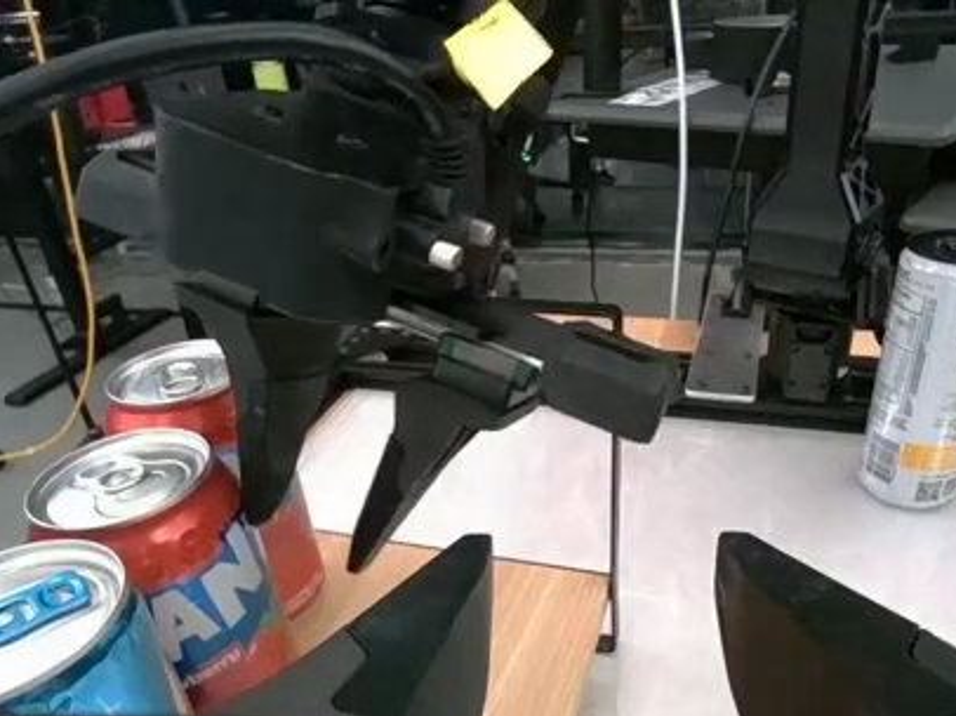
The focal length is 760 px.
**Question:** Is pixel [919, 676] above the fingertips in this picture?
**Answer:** No

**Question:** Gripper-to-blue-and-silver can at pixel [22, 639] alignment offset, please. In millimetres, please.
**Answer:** Left: 117 millimetres / down: 40 millimetres

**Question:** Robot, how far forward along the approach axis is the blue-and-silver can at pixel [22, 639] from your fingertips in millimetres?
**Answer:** 37 millimetres

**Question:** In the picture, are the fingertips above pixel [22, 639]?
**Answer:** Yes

